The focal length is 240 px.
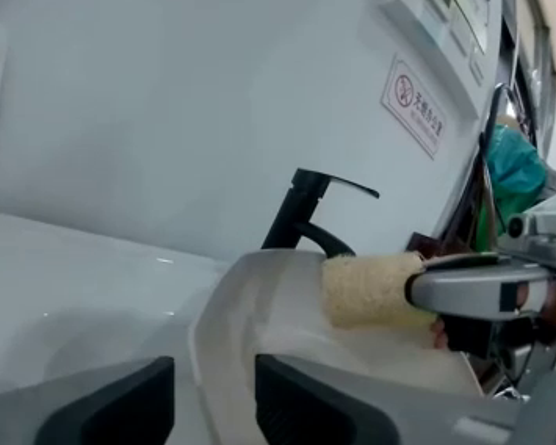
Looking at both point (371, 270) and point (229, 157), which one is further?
point (229, 157)

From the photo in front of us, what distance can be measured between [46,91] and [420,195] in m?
0.76

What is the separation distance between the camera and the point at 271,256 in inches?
10.09

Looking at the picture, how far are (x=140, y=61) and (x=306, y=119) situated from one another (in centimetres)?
24.7

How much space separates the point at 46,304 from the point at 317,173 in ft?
0.98

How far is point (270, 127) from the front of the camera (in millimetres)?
339

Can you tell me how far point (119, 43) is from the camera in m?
0.20

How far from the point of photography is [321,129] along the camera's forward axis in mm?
385

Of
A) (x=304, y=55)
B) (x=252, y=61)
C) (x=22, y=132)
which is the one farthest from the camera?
(x=304, y=55)

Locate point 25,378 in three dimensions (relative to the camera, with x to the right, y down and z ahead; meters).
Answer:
(-0.156, 0.101, 0.077)

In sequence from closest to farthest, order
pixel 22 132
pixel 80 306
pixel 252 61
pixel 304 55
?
pixel 80 306, pixel 22 132, pixel 252 61, pixel 304 55

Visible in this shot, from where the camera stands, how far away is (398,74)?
436 millimetres

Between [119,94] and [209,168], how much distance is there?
0.487 feet

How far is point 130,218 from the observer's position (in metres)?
0.28

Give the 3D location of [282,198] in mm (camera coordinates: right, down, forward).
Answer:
(8, -39, 389)

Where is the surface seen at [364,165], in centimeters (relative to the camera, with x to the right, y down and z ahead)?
(16.6, -10.9, 45.8)

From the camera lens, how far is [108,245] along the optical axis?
230mm

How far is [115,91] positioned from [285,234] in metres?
0.27

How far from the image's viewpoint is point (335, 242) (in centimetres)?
24.5

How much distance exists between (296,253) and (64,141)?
1.017 feet

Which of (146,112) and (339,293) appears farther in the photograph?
(146,112)

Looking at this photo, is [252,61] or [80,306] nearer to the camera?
[80,306]

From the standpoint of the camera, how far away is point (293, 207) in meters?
0.28
